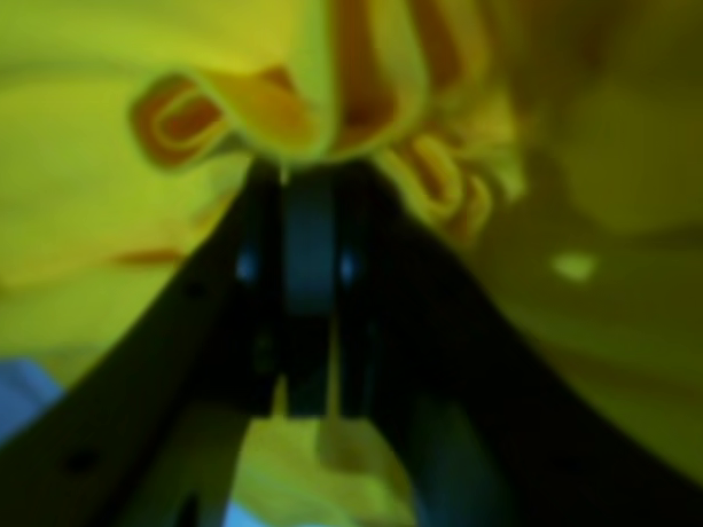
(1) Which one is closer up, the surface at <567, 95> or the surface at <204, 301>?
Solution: The nearer one is the surface at <204, 301>.
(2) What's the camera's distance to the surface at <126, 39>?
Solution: Depth: 13.7 cm.
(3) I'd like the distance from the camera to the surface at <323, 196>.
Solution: 9.6 cm or so.
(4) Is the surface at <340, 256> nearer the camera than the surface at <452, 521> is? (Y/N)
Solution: N.
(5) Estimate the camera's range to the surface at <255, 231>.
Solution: About 9.2 cm from the camera.
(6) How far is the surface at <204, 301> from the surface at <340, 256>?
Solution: They're about 2.3 cm apart.
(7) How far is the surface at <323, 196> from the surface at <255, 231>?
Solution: Looks like 1.2 cm.
